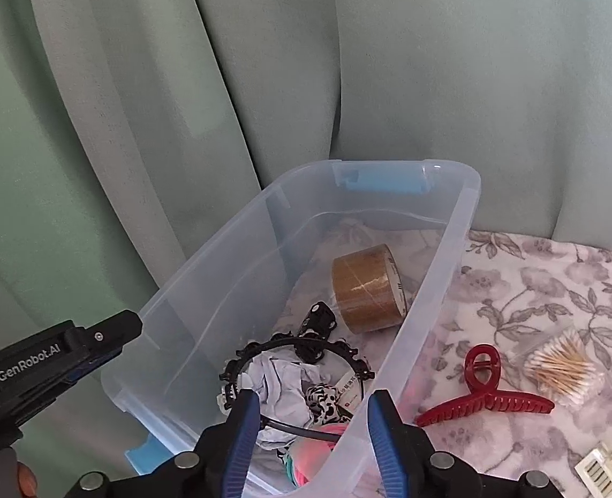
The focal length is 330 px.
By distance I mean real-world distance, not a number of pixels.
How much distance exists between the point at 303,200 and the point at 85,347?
0.927 ft

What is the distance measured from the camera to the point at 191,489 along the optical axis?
61 mm

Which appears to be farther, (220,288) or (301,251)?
(301,251)

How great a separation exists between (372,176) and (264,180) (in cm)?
15.1

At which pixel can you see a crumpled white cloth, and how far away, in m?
(278, 378), 0.268 m

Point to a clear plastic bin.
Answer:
(460, 233)

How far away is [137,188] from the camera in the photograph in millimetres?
268

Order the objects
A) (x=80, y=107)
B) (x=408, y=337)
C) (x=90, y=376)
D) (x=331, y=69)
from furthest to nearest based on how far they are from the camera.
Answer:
(x=331, y=69)
(x=90, y=376)
(x=80, y=107)
(x=408, y=337)

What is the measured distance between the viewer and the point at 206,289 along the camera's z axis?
282 millimetres

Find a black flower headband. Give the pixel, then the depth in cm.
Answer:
(294, 343), 32.2 cm

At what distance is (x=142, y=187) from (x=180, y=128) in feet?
0.257

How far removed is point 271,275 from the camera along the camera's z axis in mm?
348

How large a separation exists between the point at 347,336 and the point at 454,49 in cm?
33.0

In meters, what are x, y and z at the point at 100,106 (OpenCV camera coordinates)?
(-0.173, -0.132, 0.226)

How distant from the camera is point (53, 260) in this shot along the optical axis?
0.942ft

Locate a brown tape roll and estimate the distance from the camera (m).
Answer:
[366, 290], 0.303 m

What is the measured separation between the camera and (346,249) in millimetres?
400

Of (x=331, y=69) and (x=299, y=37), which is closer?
(x=299, y=37)

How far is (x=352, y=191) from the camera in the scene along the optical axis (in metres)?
0.350

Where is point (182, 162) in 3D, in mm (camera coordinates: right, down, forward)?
(-128, -96, 323)

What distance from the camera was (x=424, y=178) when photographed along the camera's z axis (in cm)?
29.1

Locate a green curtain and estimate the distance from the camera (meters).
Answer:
(144, 94), 0.276 meters

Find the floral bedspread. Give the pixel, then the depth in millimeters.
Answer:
(572, 282), 304 millimeters
